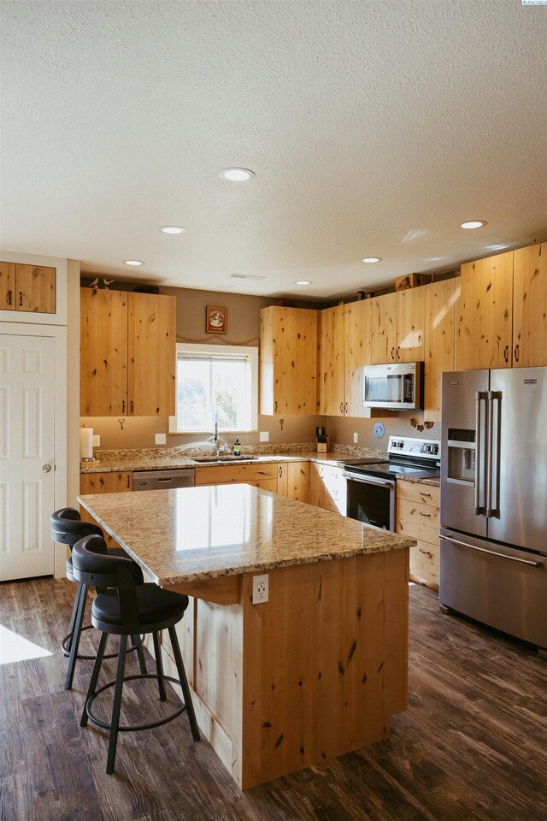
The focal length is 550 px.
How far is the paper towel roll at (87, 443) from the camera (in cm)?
495.3
